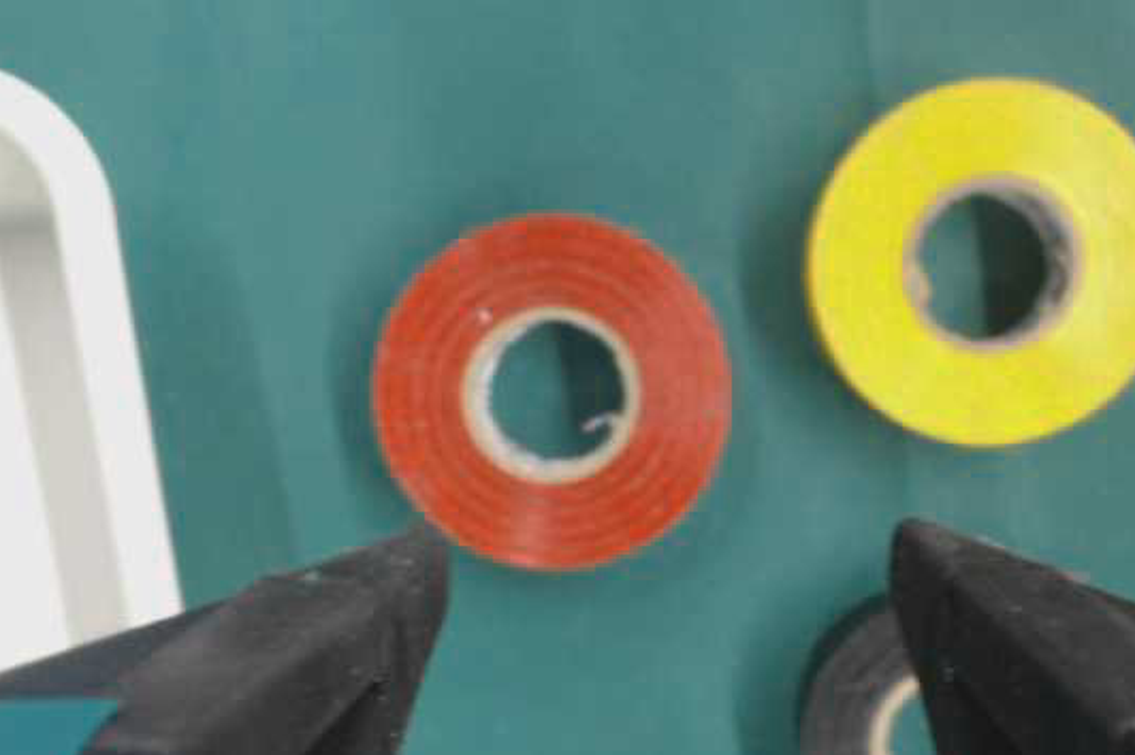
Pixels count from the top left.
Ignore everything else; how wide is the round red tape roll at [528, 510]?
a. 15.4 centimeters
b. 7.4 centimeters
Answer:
b
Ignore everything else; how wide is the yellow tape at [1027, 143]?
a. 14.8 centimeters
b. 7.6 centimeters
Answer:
b
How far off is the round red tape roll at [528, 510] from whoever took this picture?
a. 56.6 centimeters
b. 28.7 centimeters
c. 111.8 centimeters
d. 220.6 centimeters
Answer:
b
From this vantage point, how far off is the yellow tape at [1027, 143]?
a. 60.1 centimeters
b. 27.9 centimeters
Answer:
b
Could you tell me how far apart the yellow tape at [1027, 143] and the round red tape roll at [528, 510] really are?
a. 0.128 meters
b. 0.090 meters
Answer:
a
